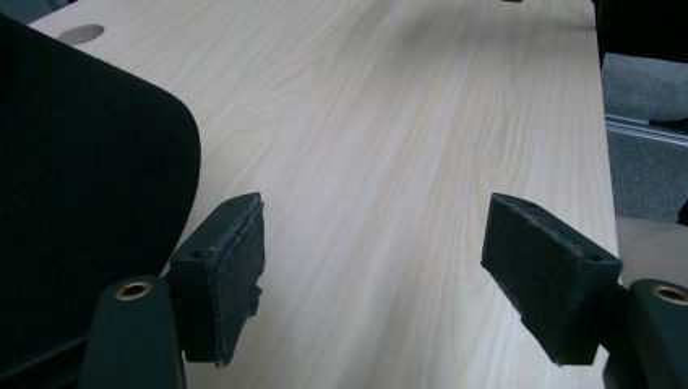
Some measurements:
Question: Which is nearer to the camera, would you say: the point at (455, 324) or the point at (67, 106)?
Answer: The point at (67, 106).

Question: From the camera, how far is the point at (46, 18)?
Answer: Approximately 42.1 cm.

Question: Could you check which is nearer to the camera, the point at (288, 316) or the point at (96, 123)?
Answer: The point at (96, 123).

